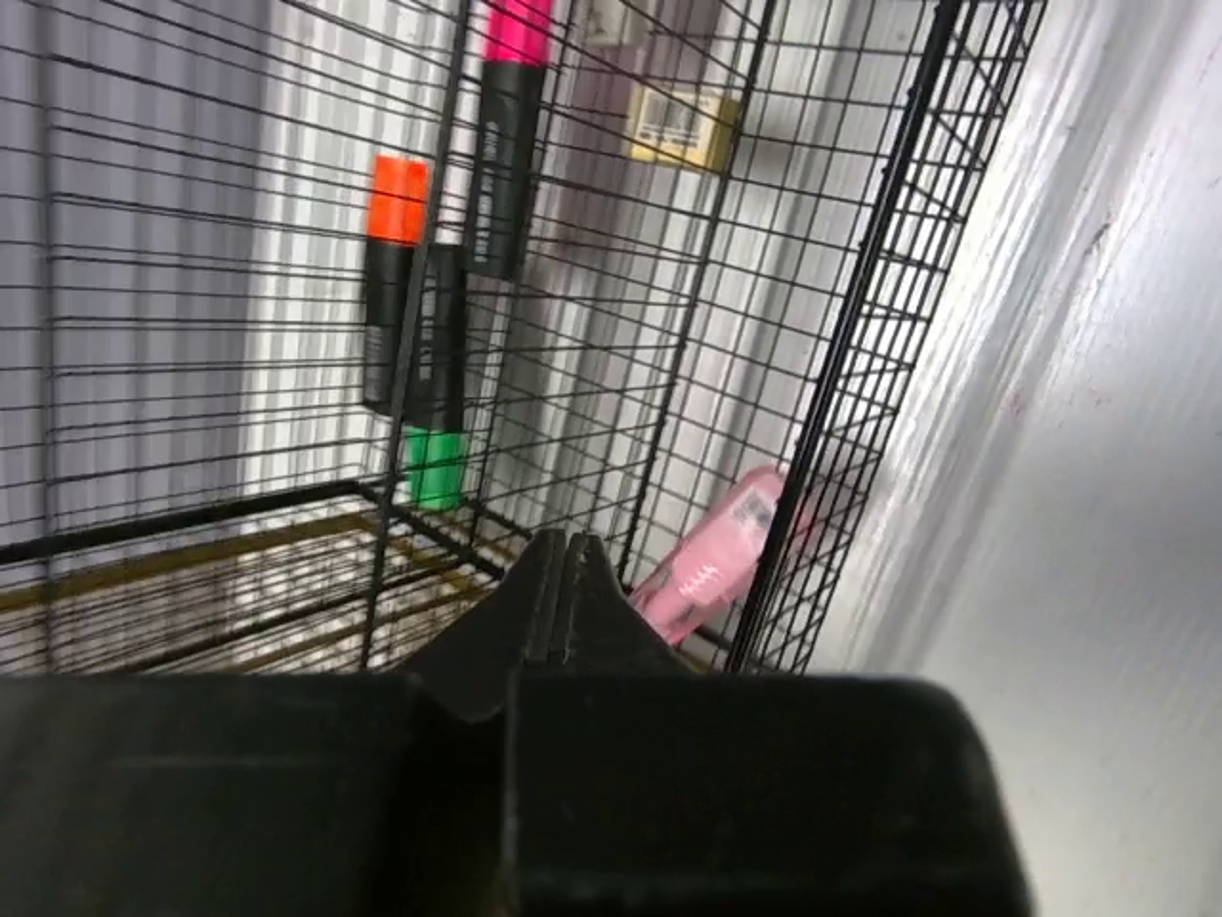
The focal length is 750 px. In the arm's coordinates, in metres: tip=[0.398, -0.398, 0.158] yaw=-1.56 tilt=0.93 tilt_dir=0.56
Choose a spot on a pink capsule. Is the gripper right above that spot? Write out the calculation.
Pink capsule: at (716, 564)
Spot straight below the gripper: (765, 485)
Gap right in the picture ≈ -0.013 m
Gap up in the picture ≈ -0.026 m
Picture right, in the arm's axes = (cos(yaw), sin(yaw)) = (cos(-1.56), sin(-1.56)) = (0.011, -1.000)
Picture up, in the arm's axes = (-sin(yaw), cos(yaw)) = (1.000, 0.011)
Move = gap right × picture right + gap up × picture up = -0.013 × (0.011, -1.000) + (-0.026) × (1.000, 0.011) = (-0.026, 0.013) m
Goal = tip + move = (0.398, -0.398) + (-0.026, 0.013) = (0.372, -0.385) m
Length of the move = √((-0.026)² + 0.013²) = 0.029 m
Lined up (within 0.02 m)? 0.029 ≥ 0.02, so no
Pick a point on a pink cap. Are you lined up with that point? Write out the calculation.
Pink cap: at (512, 29)
Spot straight below the gripper: (765, 485)
Gap right in the picture ≈ -0.088 m
Gap up in the picture ≈ 0.148 m
Picture right, in the arm's axes = (cos(yaw), sin(yaw)) = (cos(-1.56), sin(-1.56)) = (0.011, -1.000)
Picture up, in the arm's axes = (-sin(yaw), cos(yaw)) = (1.000, 0.011)
Move = gap right × picture right + gap up × picture up = -0.088 × (0.011, -1.000) + 0.148 × (1.000, 0.011) = (0.147, 0.090) m
Goal = tip + move = (0.398, -0.398) + (0.147, 0.090) = (0.545, -0.308) m
Length of the move = √(0.147² + 0.090²) = 0.172 m
Lined up (within 0.02 m)? 0.172 ≥ 0.02, so no
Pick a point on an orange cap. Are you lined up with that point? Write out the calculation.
Orange cap: at (400, 191)
Spot straight below the gripper: (765, 485)
Gap right in the picture ≈ -0.150 m
Gap up in the picture ≈ 0.103 m
Picture right, in the arm's axes = (cos(yaw), sin(yaw)) = (cos(-1.56), sin(-1.56)) = (0.011, -1.000)
Picture up, in the arm's axes = (-sin(yaw), cos(yaw)) = (1.000, 0.011)
Move = gap right × picture right + gap up × picture up = -0.150 × (0.011, -1.000) + 0.103 × (1.000, 0.011) = (0.101, 0.151) m
Goal = tip + move = (0.398, -0.398) + (0.101, 0.151) = (0.499, -0.247) m
Length of the move = √(0.101² + 0.151²) = 0.182 m
Lined up (within 0.02 m)? 0.182 ≥ 0.02, so no
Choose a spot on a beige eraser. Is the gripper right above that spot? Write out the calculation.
Beige eraser: at (682, 125)
Spot straight below the gripper: (765, 485)
Gap right in the picture ≈ -0.029 m
Gap up in the picture ≈ 0.109 m
Picture right, in the arm's axes = (cos(yaw), sin(yaw)) = (cos(-1.56), sin(-1.56)) = (0.011, -1.000)
Picture up, in the arm's axes = (-sin(yaw), cos(yaw)) = (1.000, 0.011)
Move = gap right × picture right + gap up × picture up = -0.029 × (0.011, -1.000) + 0.109 × (1.000, 0.011) = (0.109, 0.030) m
Goal = tip + move = (0.398, -0.398) + (0.109, 0.030) = (0.507, -0.368) m
Length of the move = √(0.109² + 0.030²) = 0.113 m
Lined up (within 0.02 m)? 0.113 ≥ 0.02, so no
